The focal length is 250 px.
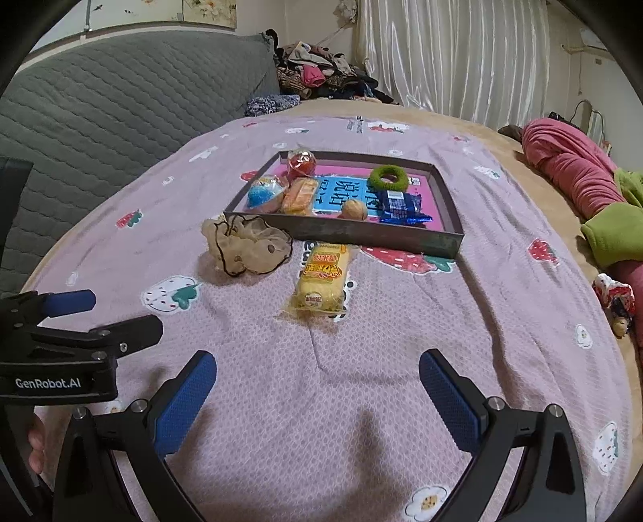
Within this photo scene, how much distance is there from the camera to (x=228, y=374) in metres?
0.171

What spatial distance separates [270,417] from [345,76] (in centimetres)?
206.7

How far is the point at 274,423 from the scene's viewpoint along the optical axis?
14.3 centimetres

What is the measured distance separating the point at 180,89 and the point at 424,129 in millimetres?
921

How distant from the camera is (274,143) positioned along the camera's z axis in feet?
1.769

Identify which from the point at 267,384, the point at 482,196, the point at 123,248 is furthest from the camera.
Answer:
the point at 482,196

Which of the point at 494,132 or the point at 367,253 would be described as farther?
the point at 494,132

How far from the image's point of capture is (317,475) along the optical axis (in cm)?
11.7

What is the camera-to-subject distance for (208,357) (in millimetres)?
104

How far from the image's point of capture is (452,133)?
0.706 m

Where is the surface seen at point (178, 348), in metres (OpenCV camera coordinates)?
(-0.124, 0.060, 0.186)

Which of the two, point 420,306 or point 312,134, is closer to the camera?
point 420,306

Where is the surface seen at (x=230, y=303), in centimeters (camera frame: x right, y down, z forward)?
(-8.4, 2.1, 22.2)

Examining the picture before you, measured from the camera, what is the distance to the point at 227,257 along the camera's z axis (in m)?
0.218

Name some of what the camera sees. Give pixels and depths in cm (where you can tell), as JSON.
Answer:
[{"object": "beige mesh scrunchie", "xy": [249, 245]}, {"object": "yellow snack pack", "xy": [321, 281], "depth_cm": 20.6}, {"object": "dark shallow tray", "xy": [361, 235], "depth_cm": 28.0}, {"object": "grey quilted headboard", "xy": [100, 108]}]

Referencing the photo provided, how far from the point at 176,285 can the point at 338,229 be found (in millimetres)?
195

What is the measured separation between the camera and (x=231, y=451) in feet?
0.417

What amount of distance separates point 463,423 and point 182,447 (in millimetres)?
174
